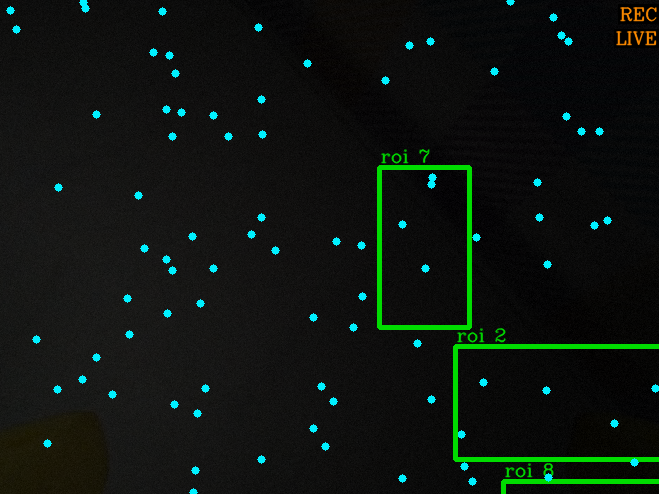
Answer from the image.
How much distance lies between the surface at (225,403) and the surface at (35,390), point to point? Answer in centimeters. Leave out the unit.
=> 9
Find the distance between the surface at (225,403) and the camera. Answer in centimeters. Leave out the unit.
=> 29
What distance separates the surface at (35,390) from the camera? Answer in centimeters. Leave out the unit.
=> 26
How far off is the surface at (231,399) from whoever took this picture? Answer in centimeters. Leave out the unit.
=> 30
